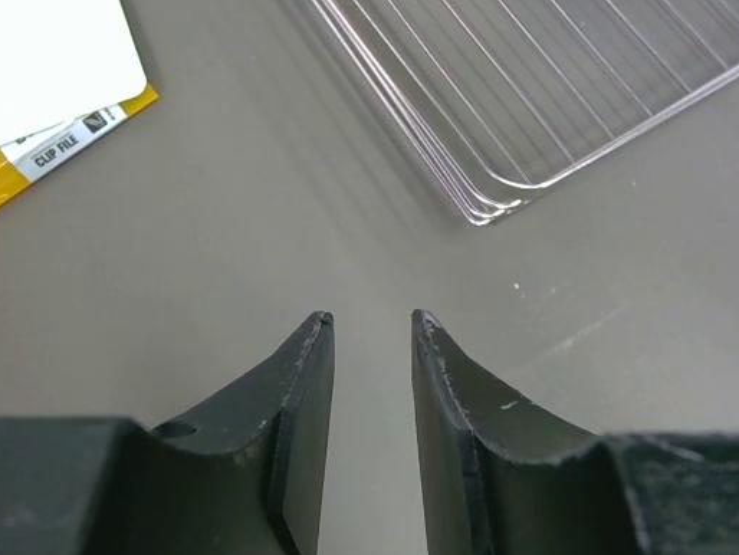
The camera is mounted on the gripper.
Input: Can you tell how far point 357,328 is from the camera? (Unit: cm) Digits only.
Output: 32.1
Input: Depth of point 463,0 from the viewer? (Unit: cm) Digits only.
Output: 37.0
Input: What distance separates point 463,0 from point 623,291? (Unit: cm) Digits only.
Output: 21.7
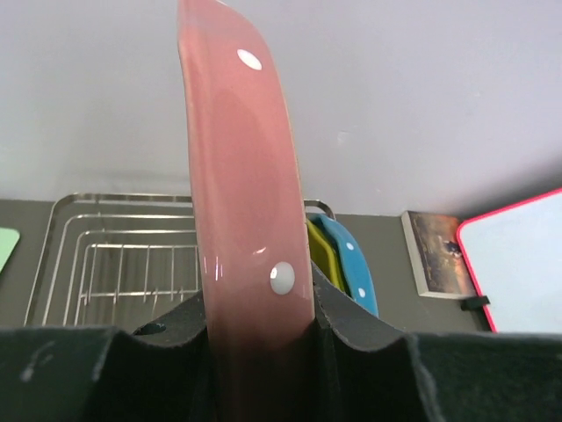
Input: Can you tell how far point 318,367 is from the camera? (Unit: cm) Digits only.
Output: 7.7
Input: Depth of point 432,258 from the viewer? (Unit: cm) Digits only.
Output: 54.5
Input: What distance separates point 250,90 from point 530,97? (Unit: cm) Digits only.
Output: 44.7
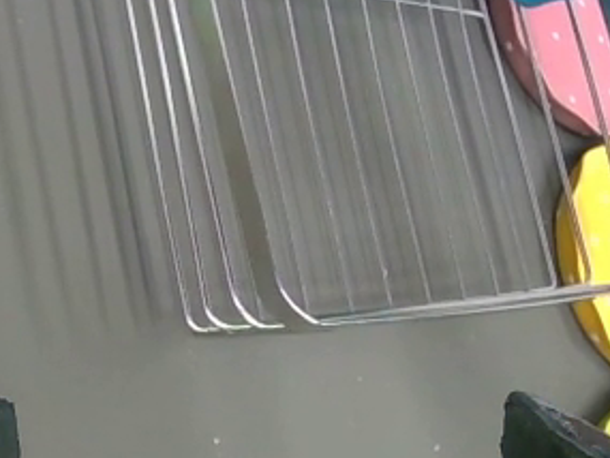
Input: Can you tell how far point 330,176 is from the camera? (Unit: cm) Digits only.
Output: 49.5
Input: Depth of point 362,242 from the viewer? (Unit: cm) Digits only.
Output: 49.5
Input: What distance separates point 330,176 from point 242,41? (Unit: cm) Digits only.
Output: 9.1
